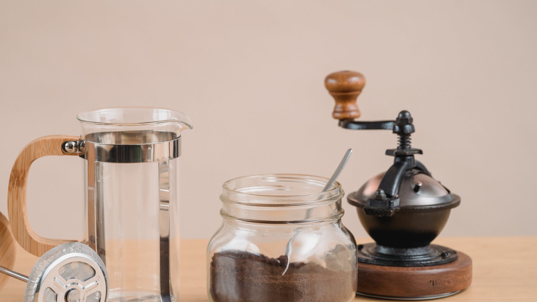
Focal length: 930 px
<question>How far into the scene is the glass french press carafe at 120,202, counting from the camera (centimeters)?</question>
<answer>69.6 cm, roughly.</answer>
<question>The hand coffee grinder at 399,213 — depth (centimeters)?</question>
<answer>Close to 72.2 cm.</answer>
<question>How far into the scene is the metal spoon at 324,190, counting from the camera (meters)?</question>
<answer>Roughly 0.693 m.</answer>
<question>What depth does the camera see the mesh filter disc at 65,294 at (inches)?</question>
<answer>The depth is 24.7 in.</answer>
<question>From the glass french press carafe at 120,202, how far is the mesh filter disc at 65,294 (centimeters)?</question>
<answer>Best guess: 9.7 cm.</answer>
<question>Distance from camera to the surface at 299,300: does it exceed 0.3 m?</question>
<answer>Yes</answer>
